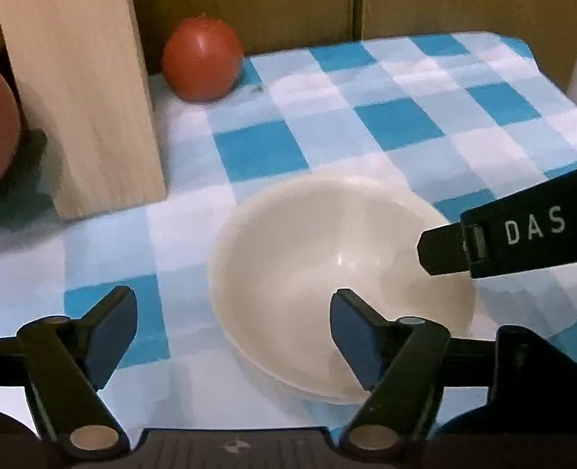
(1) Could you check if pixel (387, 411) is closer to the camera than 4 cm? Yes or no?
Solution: No.
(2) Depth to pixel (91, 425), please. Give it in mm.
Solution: 64 mm.
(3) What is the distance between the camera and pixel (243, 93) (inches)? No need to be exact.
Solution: 15 in.
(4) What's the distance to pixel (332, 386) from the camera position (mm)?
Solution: 201 mm.
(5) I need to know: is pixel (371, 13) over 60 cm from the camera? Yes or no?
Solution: No.
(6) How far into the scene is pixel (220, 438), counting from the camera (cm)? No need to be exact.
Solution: 6 cm.
